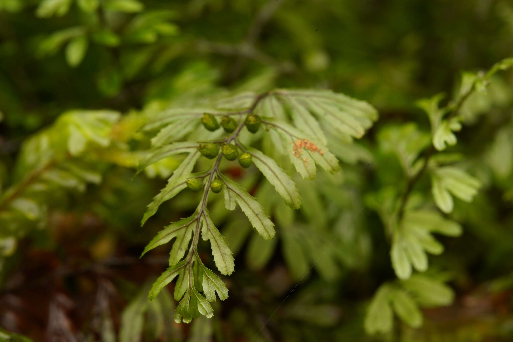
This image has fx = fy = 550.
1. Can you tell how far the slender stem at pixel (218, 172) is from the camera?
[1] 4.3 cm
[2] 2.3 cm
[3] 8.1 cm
3
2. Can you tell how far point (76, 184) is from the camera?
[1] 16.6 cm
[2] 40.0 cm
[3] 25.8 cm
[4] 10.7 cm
4
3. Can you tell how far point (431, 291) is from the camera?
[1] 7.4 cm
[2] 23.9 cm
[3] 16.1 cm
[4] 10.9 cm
4
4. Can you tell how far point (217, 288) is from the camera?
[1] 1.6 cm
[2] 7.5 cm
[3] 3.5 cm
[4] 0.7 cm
2
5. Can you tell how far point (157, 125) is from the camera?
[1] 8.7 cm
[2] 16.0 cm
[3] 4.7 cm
1
